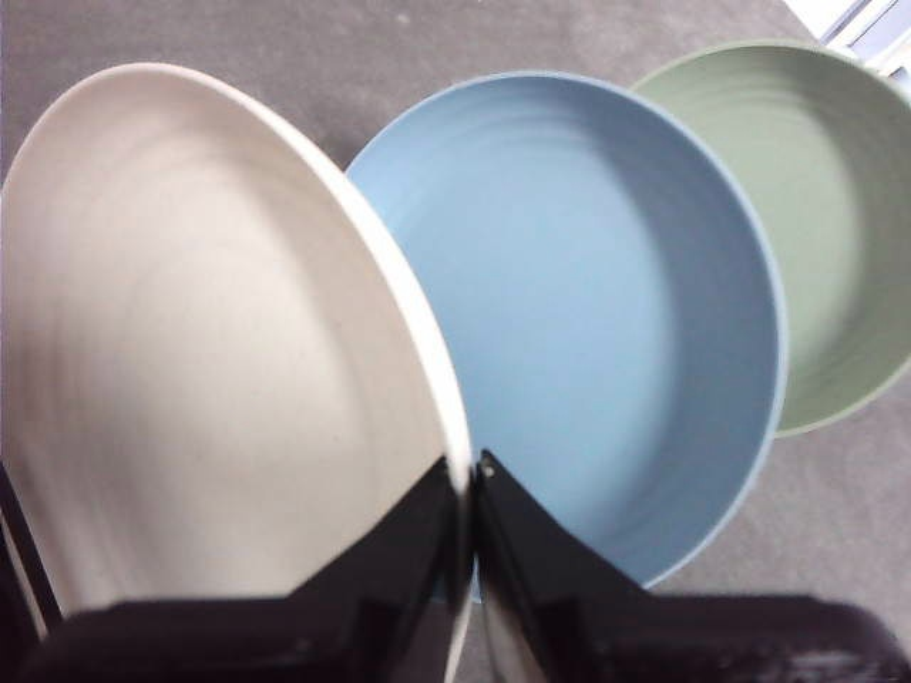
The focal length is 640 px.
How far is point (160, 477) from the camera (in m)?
0.199
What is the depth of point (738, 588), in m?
0.366
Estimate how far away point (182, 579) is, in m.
0.198
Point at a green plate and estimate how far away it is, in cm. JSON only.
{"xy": [812, 131], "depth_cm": 32.7}
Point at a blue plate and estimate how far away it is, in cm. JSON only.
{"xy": [590, 256], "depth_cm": 25.3}
